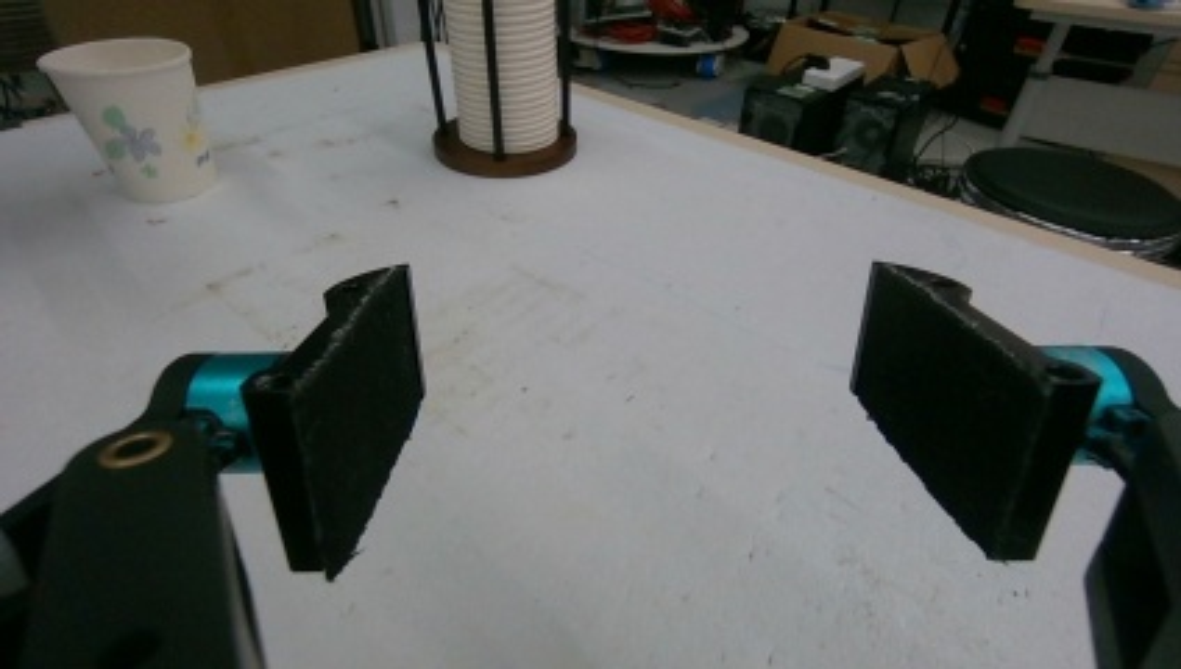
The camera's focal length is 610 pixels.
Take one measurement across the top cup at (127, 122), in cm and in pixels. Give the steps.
True span ≈ 9.8 cm
Opposite edges: (111, 41), (143, 199)
Span in the image = √((143 - 111)² + (199 - 41)²) = 161 px
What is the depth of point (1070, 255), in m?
0.360
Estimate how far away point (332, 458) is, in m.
0.080
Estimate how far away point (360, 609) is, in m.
0.183
